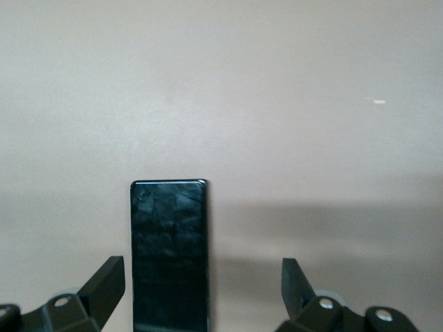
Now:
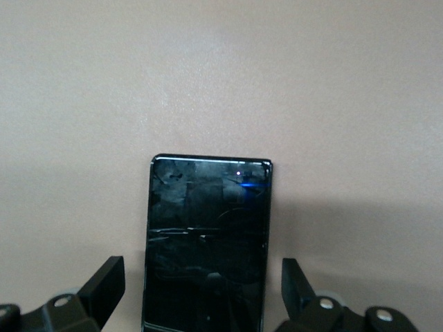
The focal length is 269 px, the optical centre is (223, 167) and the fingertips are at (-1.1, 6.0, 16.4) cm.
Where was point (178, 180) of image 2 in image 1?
[148, 197]
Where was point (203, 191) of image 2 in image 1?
[164, 203]
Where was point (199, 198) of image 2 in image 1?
[162, 207]
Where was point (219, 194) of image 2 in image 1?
[174, 203]
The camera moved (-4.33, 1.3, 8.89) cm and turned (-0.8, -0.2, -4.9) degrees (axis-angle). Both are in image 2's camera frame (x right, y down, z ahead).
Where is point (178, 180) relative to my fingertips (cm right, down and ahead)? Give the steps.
Same point in image 1: (148, 197)
Lens distortion: small
With the camera's turn undone = (148, 197) rotated by (0.8, 0.2, 4.9) degrees = (147, 187)
Disparity in x = 147 - 178 = -31 px
Pixels from centre = 147 - 223 = -76 px
Depth = (focal length · move right - pixels from centre · move ahead) / disparity = (269 · (-4.33) - (-76) · 8.89) / (-31) = (-1164.77 - (-675.64)) / (-31) = -489.13 / (-31) = 15.8 cm
Right of the camera = (x - centre x) · depth / focal length = (178 - 223) · 15.8 / 269 = -2.6 cm
Down from the camera = (y - centre y) · depth / focal length = (180 - 167) · 15.8 / 269 = 0.8 cm
Offset = (right, down, depth) - fingertips = (-2.6, 0.8, 15.8) - (-1.1, 6.0, 16.4) = (-1.5, -5.2, -0.6) cm
Between the fingers? no
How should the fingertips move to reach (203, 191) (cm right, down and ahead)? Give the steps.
Same point in image 1: (164, 203)
Lens distortion: small
With the camera's turn undone = (164, 203) rotated by (0.8, 0.2, 4.9) degrees = (162, 194)
Disparity in x = 162 - 203 = -41 px
Pixels from centre = 162 - 223 = -61 px
Depth = (focal length · move right - pixels from centre · move ahead) / disparity = (269 · (-4.33) - (-61) · 8.89) / (-41) = (-1164.77 - (-542.29)) / (-41) = -622.48 / (-41) = 15.2 cm
Right of the camera = (x - centre x) · depth / focal length = (203 - 223) · 15.2 / 269 = -1.1 cm
Down from the camera = (y - centre y) · depth / focal length = (191 - 167) · 15.2 / 269 = 1.4 cm
Offset = (right, down, depth) - fingertips = (-1.1, 1.4, 15.2) - (-1.1, 6.0, 16.4) = (0.0, -4.6, -1.2) cm
Between the fingers? no
